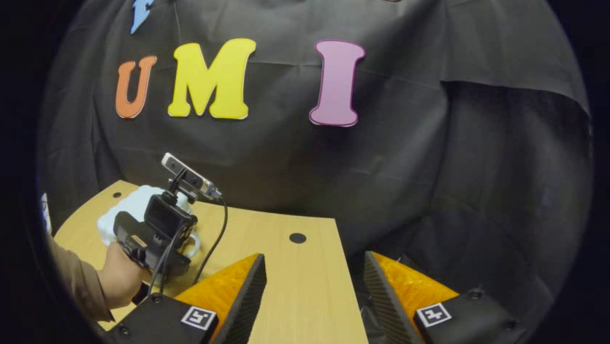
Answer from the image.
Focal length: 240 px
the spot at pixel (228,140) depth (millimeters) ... 762
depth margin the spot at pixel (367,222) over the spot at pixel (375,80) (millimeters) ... 183
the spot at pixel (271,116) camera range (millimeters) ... 719
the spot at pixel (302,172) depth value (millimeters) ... 794
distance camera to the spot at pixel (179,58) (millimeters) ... 682
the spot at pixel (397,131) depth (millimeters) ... 755
